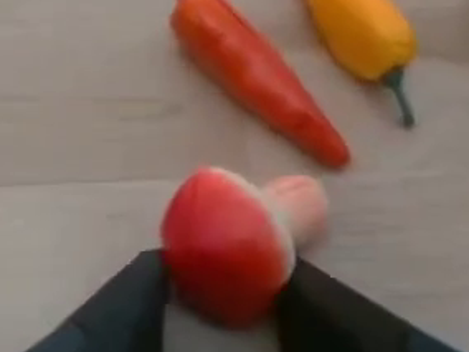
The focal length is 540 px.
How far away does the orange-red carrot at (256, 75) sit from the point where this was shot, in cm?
Around 12.2 centimeters

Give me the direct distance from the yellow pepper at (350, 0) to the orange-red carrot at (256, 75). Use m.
Around 0.031 meters

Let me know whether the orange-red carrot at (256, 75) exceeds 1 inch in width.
No

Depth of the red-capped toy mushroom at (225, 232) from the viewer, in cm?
Around 9.4 centimeters

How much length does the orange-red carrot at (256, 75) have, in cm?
Around 5.5 centimeters

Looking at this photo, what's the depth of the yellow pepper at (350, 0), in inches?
Around 5.1 inches

